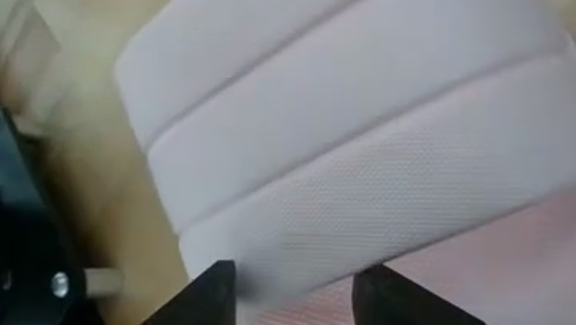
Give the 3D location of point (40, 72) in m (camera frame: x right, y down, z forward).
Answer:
(-0.122, -0.045, 0.243)

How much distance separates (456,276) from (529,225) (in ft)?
0.064

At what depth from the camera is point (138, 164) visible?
19.8cm

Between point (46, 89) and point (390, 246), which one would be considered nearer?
point (390, 246)

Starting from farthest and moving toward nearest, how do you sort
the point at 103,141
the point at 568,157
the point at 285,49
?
the point at 103,141 > the point at 285,49 > the point at 568,157

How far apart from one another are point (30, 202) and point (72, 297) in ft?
0.167

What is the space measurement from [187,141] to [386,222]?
0.056 m

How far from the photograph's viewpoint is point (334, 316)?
13.0 cm

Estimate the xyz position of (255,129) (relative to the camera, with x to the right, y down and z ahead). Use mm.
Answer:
(-8, -8, 124)

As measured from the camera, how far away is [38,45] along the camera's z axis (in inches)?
9.77

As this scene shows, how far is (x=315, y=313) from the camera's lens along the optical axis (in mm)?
131

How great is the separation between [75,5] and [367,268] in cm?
20.3

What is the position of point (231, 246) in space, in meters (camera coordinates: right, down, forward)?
(-0.014, 0.020, 0.123)

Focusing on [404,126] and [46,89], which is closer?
[404,126]

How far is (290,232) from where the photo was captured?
0.116 metres

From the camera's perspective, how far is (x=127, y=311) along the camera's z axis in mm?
189

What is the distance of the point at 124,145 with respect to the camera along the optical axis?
20.4 cm

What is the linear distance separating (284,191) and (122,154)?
10.9 centimetres

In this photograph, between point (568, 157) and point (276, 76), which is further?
point (276, 76)

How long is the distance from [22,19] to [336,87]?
216mm

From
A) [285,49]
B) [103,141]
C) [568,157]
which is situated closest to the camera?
[568,157]

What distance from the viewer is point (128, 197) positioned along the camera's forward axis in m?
0.198

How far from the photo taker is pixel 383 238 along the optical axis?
0.107m
